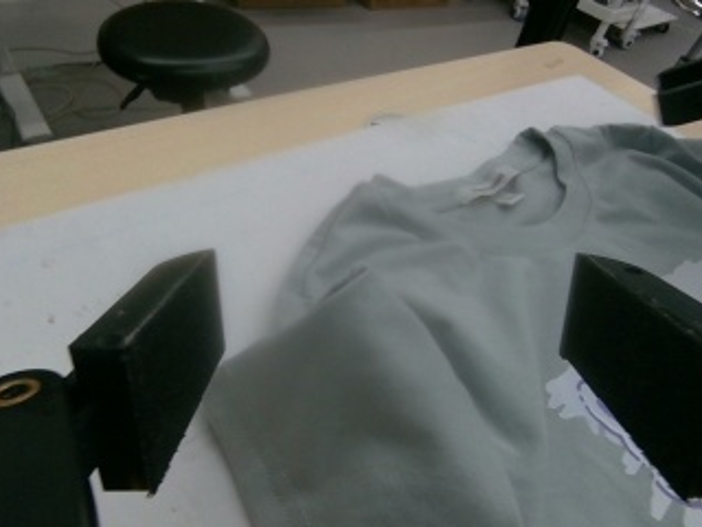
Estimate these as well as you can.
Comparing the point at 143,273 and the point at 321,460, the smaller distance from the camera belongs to the point at 321,460.
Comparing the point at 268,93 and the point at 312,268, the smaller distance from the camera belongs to the point at 312,268.
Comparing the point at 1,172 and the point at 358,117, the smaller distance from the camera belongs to the point at 1,172.
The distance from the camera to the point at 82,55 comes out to 1577 millimetres.
